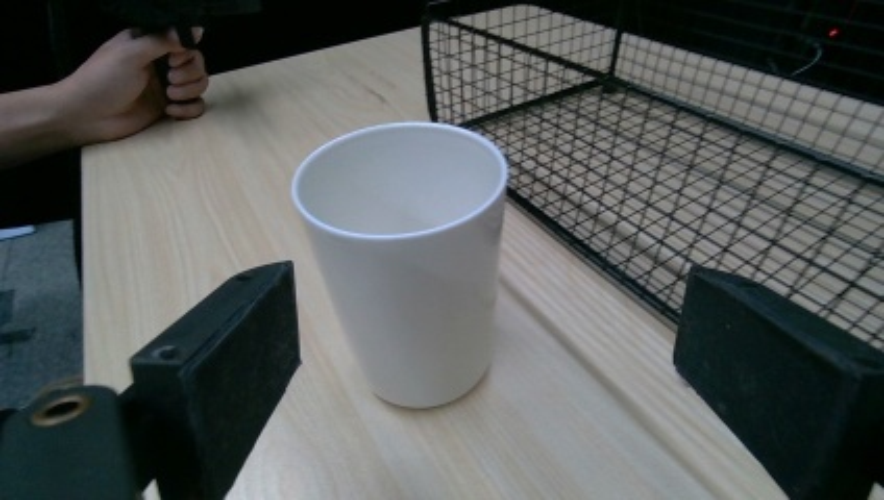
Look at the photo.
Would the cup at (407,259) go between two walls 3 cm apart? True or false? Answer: False.
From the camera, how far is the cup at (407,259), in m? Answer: Close to 0.134 m.
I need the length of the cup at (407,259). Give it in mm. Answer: 117 mm, roughly.
